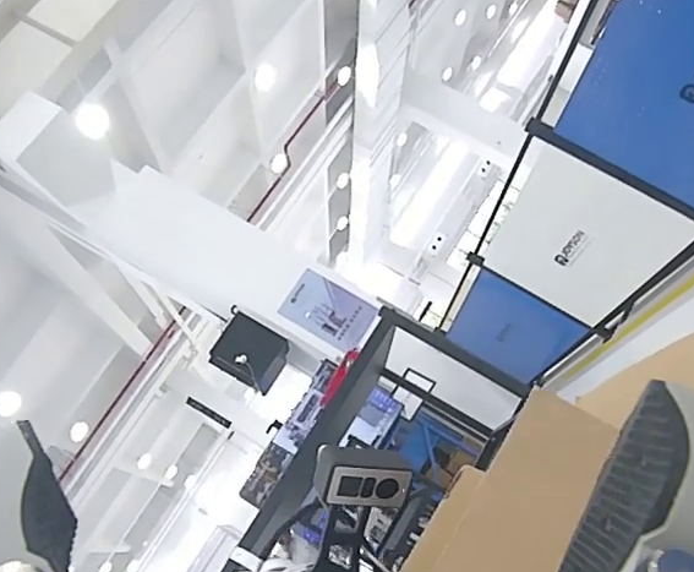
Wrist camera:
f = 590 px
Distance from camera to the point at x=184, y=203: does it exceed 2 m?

yes

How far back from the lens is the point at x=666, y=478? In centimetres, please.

8.0 cm.

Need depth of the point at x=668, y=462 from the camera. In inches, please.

Estimated at 3.2 in.

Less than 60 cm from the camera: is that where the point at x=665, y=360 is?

yes

